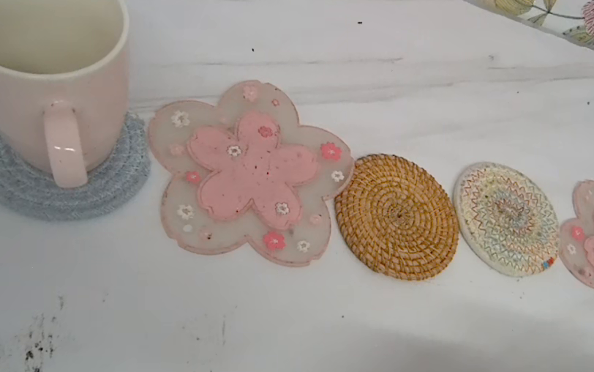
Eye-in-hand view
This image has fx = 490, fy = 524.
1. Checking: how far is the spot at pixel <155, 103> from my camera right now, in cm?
~39.0 cm
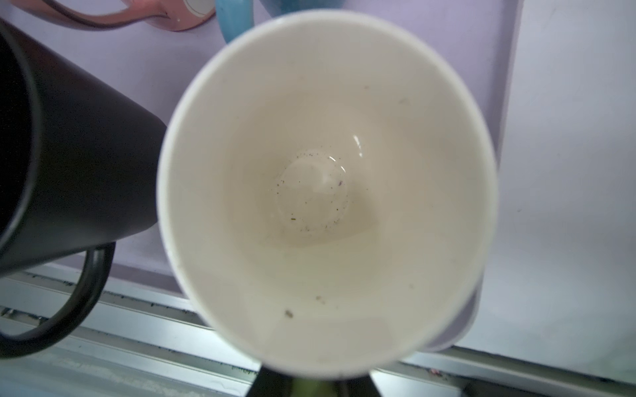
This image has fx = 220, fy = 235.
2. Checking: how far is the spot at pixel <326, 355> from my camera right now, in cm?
~5.5 cm
